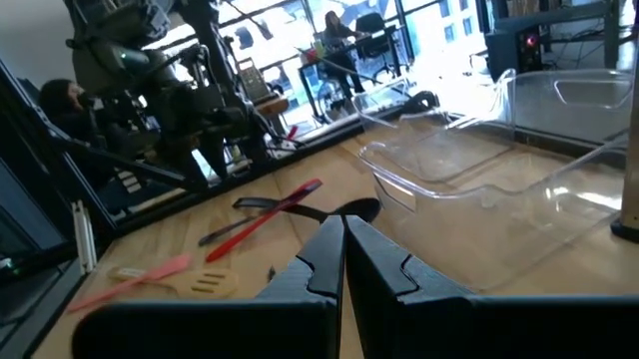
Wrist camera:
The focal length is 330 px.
Which way do we move the pink spatula near 176,264 to line it up with the gripper, right or left in the photo? right
From the gripper's fingertips, is the slotted wooden spatula near 210,283 farther than 60 centimeters away in a straight line? Return a boolean. false
